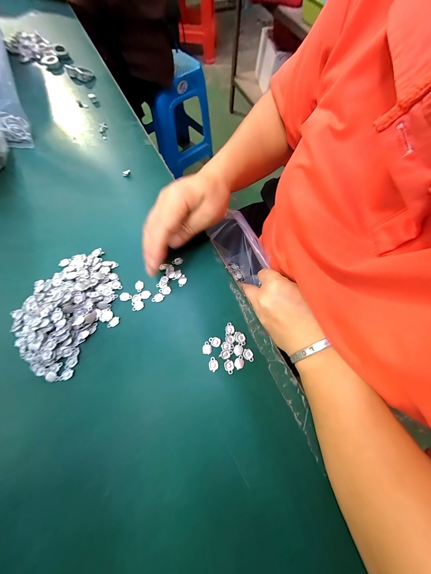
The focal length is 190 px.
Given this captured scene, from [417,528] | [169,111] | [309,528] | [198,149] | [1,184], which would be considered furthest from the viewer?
[198,149]

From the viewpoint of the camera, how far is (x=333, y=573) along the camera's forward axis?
0.626 ft

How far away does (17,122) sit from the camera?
0.311 meters

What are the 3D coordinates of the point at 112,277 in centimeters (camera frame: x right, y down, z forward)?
(-12.7, -1.2, 23.5)

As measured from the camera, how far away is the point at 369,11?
12.6 cm

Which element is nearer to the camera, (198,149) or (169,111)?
(169,111)

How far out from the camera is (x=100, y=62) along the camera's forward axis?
396mm

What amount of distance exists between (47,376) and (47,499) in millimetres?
106

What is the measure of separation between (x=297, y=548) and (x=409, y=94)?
1.307 feet

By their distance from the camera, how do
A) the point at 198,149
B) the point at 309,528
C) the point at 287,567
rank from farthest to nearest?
the point at 198,149, the point at 309,528, the point at 287,567

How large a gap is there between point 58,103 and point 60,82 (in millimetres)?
78

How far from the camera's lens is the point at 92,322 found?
0.702 feet

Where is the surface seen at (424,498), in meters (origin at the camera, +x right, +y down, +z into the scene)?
(0.134, 0.135, 0.122)

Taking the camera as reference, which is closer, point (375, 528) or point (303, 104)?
point (375, 528)

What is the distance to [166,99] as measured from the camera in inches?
33.77

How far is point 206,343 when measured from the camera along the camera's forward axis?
211mm

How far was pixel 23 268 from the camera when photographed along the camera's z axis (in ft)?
0.851

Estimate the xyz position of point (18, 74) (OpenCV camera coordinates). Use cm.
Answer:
(-39.3, -42.5, 38.2)

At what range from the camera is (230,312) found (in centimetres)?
22.5

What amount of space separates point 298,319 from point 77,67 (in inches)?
23.84

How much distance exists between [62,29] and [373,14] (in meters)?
0.689

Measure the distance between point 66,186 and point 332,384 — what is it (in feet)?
1.400

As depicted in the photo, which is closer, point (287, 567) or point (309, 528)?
point (287, 567)
